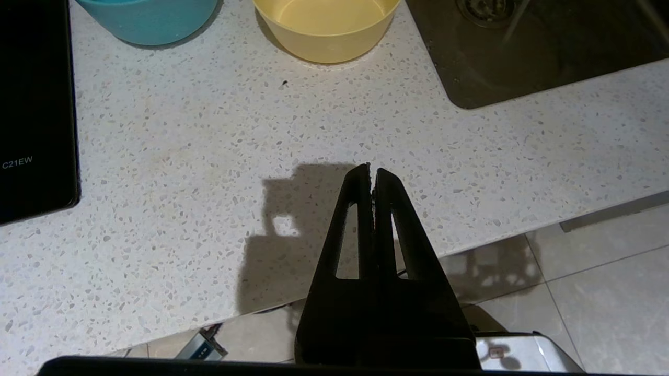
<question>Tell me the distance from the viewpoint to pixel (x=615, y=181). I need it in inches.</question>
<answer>9.7 inches.</answer>
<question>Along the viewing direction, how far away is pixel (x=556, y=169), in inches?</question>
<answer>9.9 inches.</answer>
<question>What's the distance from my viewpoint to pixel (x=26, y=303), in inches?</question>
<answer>8.9 inches.</answer>
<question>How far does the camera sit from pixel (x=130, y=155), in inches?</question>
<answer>10.2 inches.</answer>
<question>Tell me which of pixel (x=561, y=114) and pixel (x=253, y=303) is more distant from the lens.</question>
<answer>Pixel (x=561, y=114).</answer>
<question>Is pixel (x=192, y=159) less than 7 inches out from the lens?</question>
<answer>No.</answer>
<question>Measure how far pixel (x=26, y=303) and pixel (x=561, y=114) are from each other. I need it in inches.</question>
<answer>16.4 inches.</answer>
